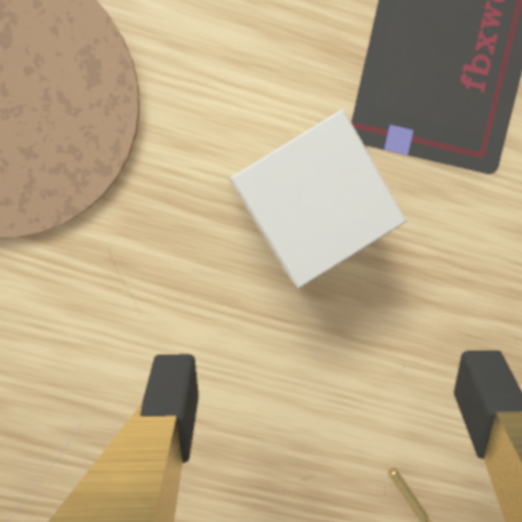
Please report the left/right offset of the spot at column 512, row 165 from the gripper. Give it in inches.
2.8 in right

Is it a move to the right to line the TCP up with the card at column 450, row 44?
yep

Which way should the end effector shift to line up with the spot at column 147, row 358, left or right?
left

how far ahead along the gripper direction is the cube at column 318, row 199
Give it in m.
0.044 m

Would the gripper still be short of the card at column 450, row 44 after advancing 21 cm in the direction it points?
nope

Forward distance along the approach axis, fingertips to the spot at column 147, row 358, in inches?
2.0 in

